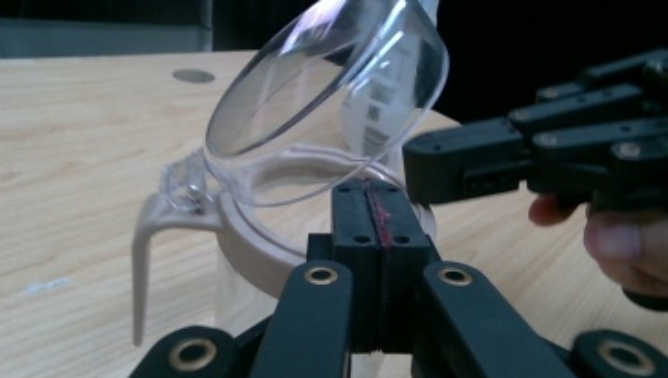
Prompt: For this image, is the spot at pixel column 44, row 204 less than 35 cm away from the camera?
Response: Yes

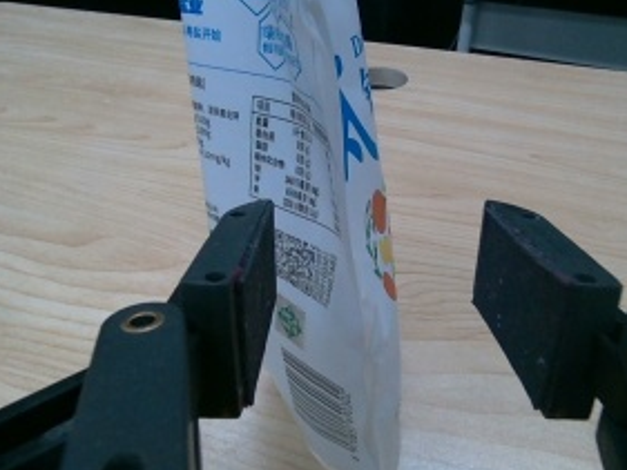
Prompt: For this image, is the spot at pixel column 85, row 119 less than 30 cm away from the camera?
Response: No

